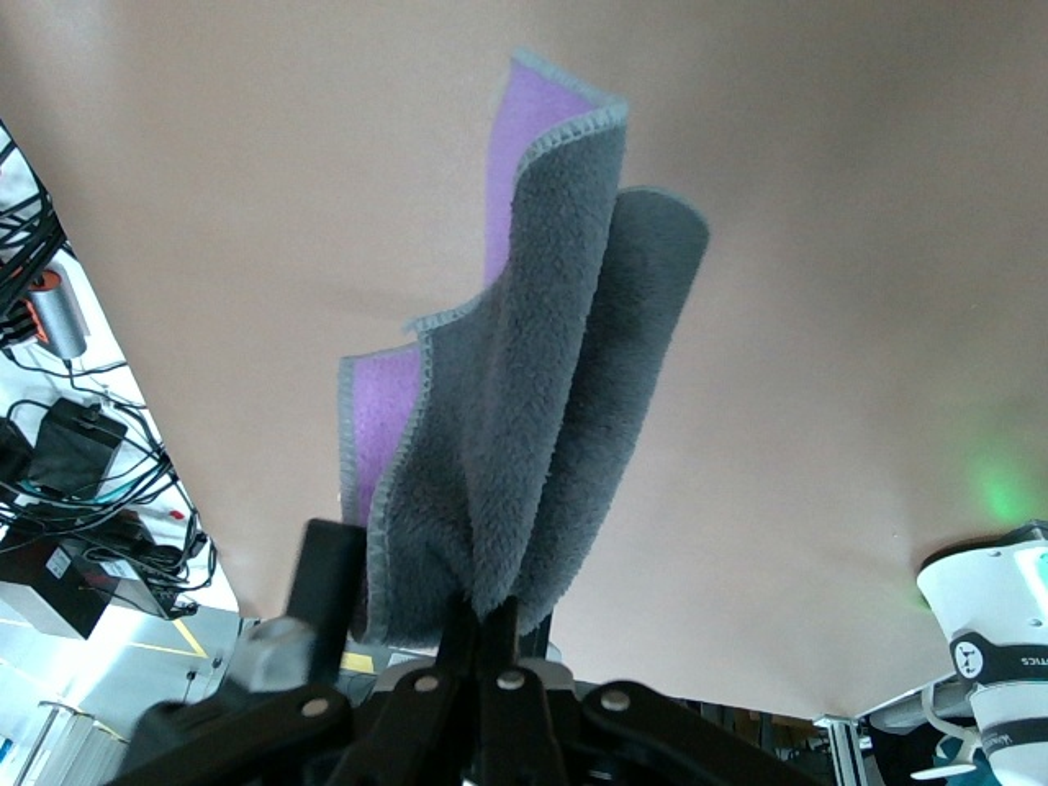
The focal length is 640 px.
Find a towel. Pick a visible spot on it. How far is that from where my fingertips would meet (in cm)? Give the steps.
Where the fingertips would meet: at (486, 626), depth ≈ 16.4 cm
Towel: at (488, 433), depth ≈ 15.2 cm
Ahead = object depth - fingertip depth = 15.2 - 16.4 = -1.2 cm
Right of the fingertips ≈ 0.1 cm
Down from the fingertips ≈ -5.1 cm
Straight-line distance = √(ahead² + right² + down²) = √((-1.2)² + 0.1² + (-5.1)²) = 5.2 cm
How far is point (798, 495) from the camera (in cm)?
66.3
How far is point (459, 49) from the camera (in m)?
0.386
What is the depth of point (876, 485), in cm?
63.3
